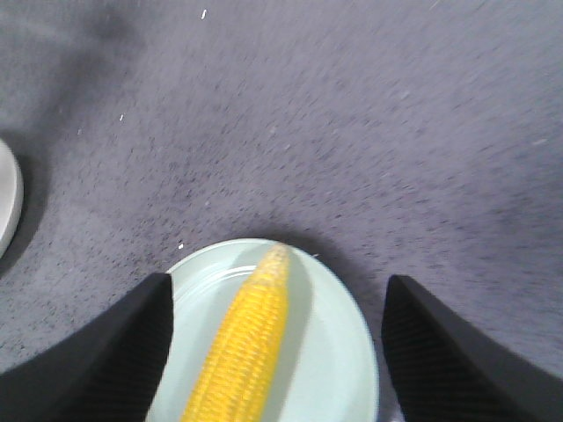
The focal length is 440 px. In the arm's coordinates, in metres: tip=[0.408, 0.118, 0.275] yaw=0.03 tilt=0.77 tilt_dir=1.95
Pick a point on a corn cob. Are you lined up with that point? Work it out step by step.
Corn cob: pixel (230, 393)
Going straight down, the gripper lands at: (364, 333)
Error right in the image ~ -0.082 m
Error up in the image ~ -0.037 m
Image right, in the arm's axes = (cos(yaw), sin(yaw)) = (cos(0.03), sin(0.03)) = (1.000, 0.030)
Image up, in the arm's axes = (-sin(yaw), cos(yaw)) = (-0.030, 1.000)
Move = error right * image right + error up * image up = -0.082 * (1.000, 0.030) + (-0.037) * (-0.030, 1.000) = (-0.081, -0.039) m
Target = tip + move = (0.408, 0.118) + (-0.081, -0.039) = (0.327, 0.079) m
Length of the move = sqrt((-0.081)**2 + (-0.039)**2) = 0.090 m
Lined up (within 0.02 m)? 0.090 >= 0.02, so no
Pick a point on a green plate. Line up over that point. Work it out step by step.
Green plate: pixel (325, 381)
Going straight down, the gripper lands at: (364, 333)
Error right in the image ~ -0.030 m
Error up in the image ~ -0.031 m
Image right, in the arm's axes = (cos(yaw), sin(yaw)) = (cos(0.03), sin(0.03)) = (1.000, 0.030)
Image up, in the arm's axes = (-sin(yaw), cos(yaw)) = (-0.030, 1.000)
Move = error right * image right + error up * image up = -0.030 * (1.000, 0.030) + (-0.031) * (-0.030, 1.000) = (-0.029, -0.032) m
Target = tip + move = (0.408, 0.118) + (-0.029, -0.032) = (0.379, 0.086) m
Length of the move = sqrt((-0.029)**2 + (-0.032)**2) = 0.043 m
Lined up before the move (within 0.02 m)? 0.043 >= 0.02, so no
